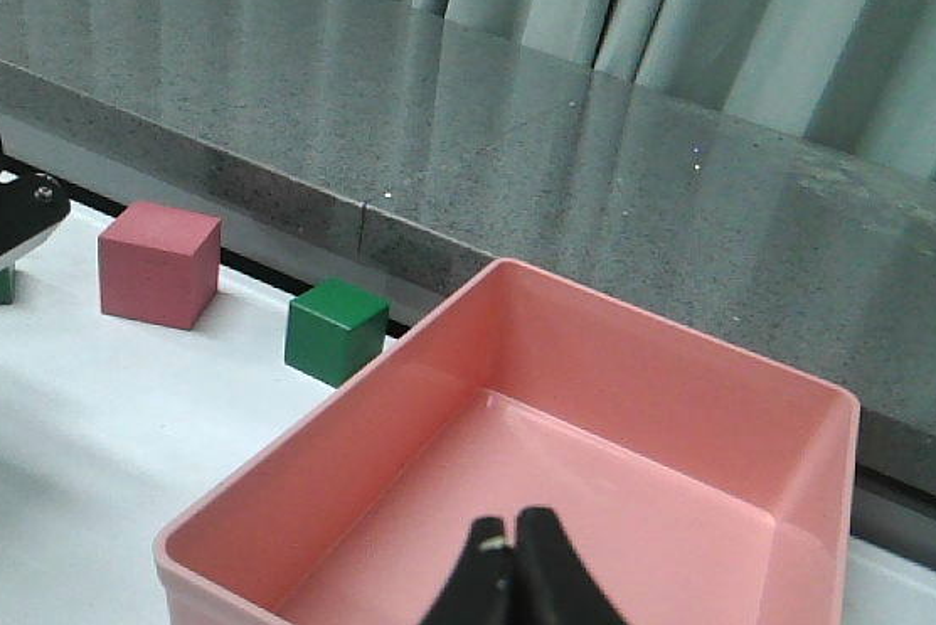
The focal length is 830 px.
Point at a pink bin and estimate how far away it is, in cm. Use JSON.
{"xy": [514, 270], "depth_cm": 53.4}
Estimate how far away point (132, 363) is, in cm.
53.3
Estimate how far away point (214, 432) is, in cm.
49.7
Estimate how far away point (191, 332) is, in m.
0.571
